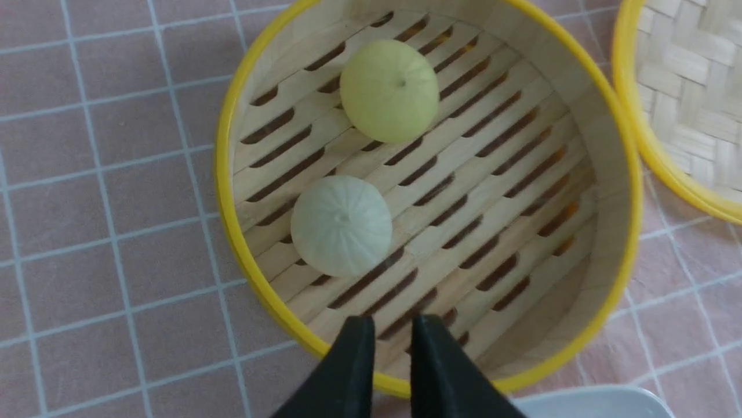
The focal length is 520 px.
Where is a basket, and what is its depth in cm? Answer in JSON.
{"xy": [511, 189], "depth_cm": 31.0}
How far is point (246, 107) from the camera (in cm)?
28.8
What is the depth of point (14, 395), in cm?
26.3
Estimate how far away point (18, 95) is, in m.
0.298
